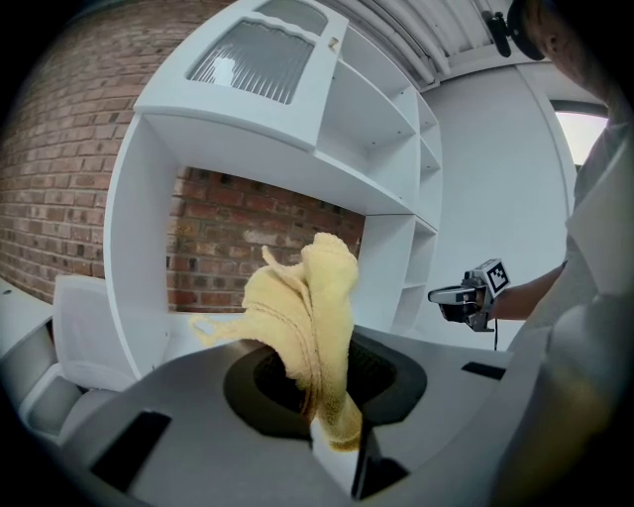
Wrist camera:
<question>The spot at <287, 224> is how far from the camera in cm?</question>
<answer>Approximately 55cm.</answer>
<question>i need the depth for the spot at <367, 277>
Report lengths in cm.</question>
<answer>60cm.</answer>
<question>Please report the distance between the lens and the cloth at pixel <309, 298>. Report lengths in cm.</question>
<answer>The camera is 7cm from the cloth at pixel <309, 298>.</answer>
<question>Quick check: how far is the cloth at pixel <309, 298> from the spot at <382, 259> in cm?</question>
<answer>They're about 54cm apart.</answer>
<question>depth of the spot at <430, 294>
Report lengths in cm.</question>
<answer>The spot at <430, 294> sits about 28cm away.</answer>
